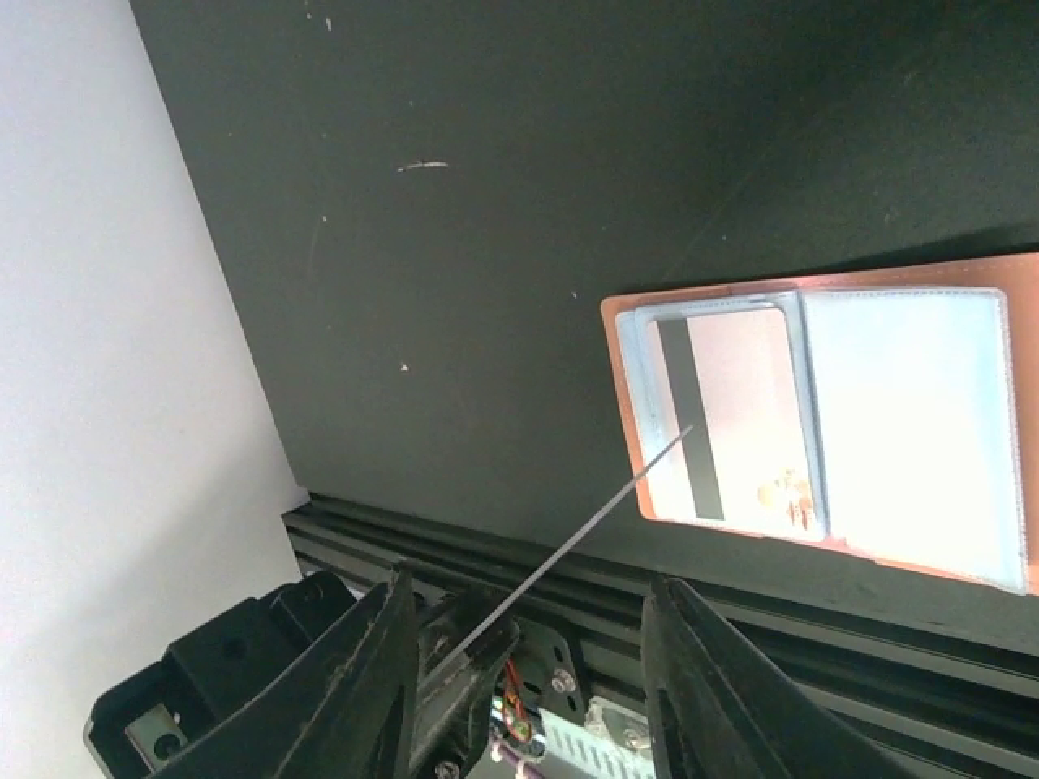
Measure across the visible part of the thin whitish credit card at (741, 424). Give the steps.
Physical size ≈ 4.3 cm
Opposite edges: (689, 433), (800, 416)
Size in the image = √((800 − 689)² + (433 − 416)²) = 112 px
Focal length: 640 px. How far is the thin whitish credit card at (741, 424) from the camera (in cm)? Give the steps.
Distance from the camera = focal length × physical size / size in the image = 640 × 4.3 / 112 = 24.6 cm
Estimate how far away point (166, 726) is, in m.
0.154
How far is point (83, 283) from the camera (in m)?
0.561
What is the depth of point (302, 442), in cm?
57.0
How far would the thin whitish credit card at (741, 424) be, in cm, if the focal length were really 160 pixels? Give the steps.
Distance from the camera = focal length × physical size / size in the image = 160 × 4.3 / 112 = 6.1 cm
